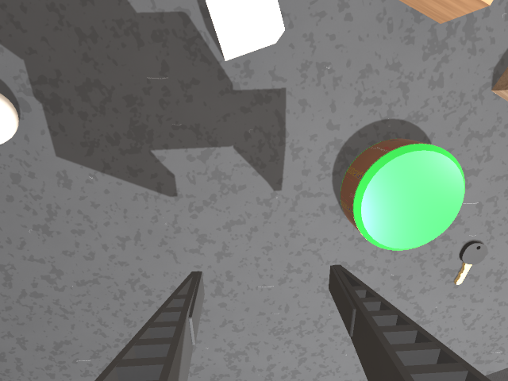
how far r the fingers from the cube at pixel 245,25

14.6 cm

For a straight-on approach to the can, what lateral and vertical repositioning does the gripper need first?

10.2 cm right / 3.4 cm up

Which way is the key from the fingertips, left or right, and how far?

20.1 cm right

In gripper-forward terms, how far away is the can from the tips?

4.9 cm

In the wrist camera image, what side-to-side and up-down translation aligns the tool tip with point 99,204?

13.0 cm left / 1.7 cm up

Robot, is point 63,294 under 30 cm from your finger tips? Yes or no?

yes

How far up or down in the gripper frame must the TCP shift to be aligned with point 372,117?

8.5 cm up

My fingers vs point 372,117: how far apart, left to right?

8.9 cm right

